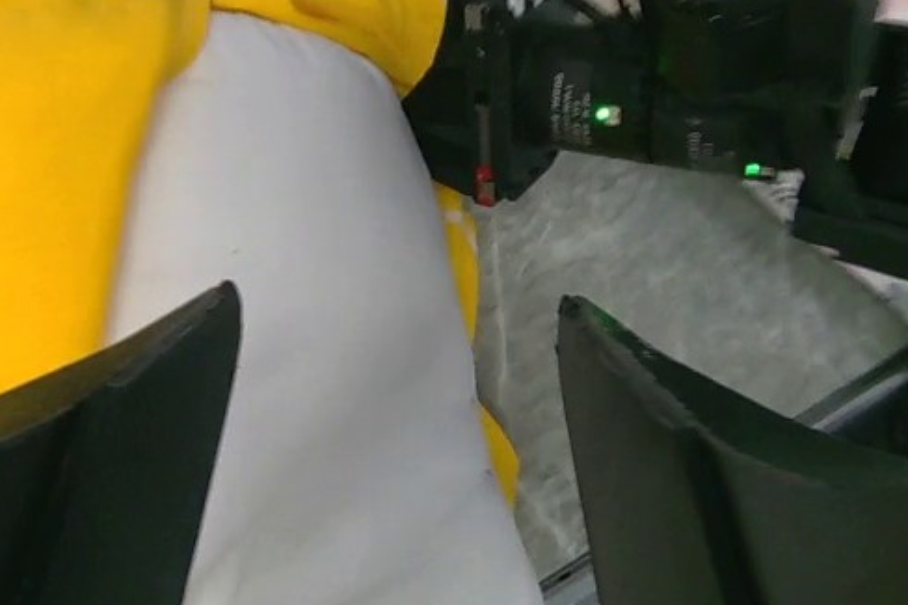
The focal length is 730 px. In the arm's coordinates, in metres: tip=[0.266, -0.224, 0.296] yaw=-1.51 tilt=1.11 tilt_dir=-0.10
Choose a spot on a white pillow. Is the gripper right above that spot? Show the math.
White pillow: at (358, 542)
Going straight down, the gripper lands at: (317, 332)
Gap right in the picture ≈ 0.017 m
Gap up in the picture ≈ -0.068 m
Picture right, in the arm's axes = (cos(yaw), sin(yaw)) = (cos(-1.51), sin(-1.51)) = (0.061, -0.998)
Picture up, in the arm's axes = (-sin(yaw), cos(yaw)) = (0.998, 0.061)
Move = gap right × picture right + gap up × picture up = 0.017 × (0.061, -0.998) + (-0.068) × (0.998, 0.061) = (-0.067, -0.021) m
Goal = tip + move = (0.266, -0.224) + (-0.067, -0.021) = (0.199, -0.245) m
Distance to move = √((-0.067)² + (-0.021)²) = 0.070 m
Lined up (within 0.02 m)? 0.070 ≥ 0.02, so no
